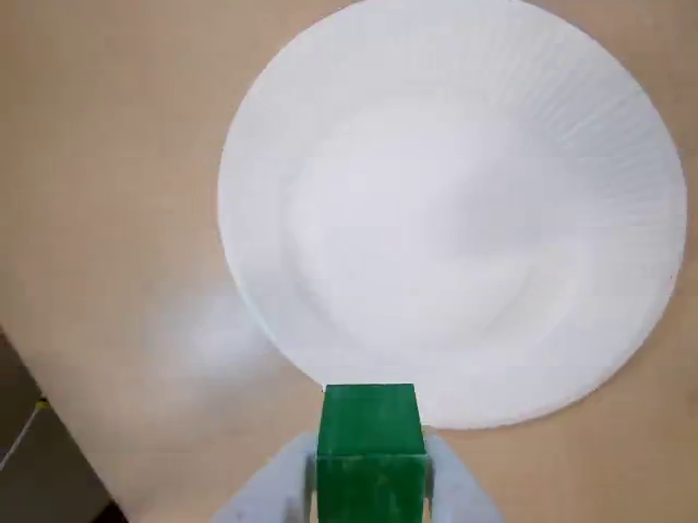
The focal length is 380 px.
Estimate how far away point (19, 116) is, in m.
0.194
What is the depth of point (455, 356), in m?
0.180
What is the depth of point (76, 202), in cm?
20.7
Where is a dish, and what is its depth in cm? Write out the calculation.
Position in the image: (458, 207)
Edges: (218, 214), (686, 214)
Apparent size = 686 − 218 = 468 px
Actual size ≈ 18.0 cm
Distance from the camera = focal length × actual size ÷ apparent size = 380 × 18.0 ÷ 468 = 14.6 cm
